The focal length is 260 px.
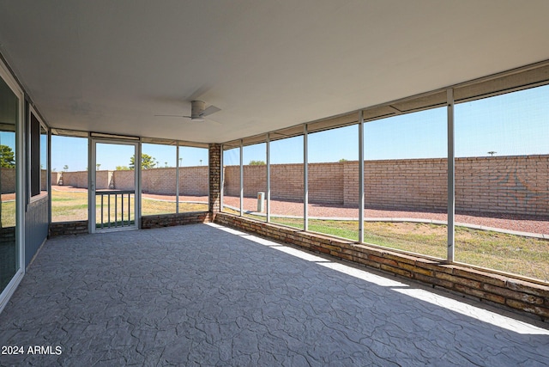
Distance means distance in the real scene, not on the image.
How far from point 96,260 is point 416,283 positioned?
14.8ft

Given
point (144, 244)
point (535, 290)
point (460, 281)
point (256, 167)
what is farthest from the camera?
point (256, 167)

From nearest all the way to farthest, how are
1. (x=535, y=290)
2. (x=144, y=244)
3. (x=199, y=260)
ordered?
(x=535, y=290)
(x=199, y=260)
(x=144, y=244)

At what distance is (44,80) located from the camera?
9.04 ft

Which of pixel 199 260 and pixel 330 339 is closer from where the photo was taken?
pixel 330 339

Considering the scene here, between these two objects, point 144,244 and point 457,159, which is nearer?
point 457,159

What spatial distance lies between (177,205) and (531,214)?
6.84 metres

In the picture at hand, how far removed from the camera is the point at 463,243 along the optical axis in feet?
11.2

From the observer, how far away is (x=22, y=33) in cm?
186

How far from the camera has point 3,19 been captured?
1688 millimetres

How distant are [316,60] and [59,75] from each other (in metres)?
2.60

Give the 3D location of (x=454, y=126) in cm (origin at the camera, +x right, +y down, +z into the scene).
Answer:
(214, -67, 304)

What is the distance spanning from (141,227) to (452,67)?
6726 millimetres

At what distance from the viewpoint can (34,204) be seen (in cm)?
385

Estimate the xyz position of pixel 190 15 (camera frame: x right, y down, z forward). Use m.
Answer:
(-0.55, -1.09, 1.66)

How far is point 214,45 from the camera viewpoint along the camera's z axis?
2.04m

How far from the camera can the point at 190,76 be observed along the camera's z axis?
8.60 ft

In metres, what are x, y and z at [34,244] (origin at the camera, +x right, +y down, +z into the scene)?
(-3.73, 0.95, 3.97)

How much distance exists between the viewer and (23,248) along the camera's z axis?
3.26 m

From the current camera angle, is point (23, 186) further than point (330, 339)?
Yes

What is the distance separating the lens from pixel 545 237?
262 cm

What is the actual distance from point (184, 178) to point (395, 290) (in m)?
6.00

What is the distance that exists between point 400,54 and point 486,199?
88.6 inches
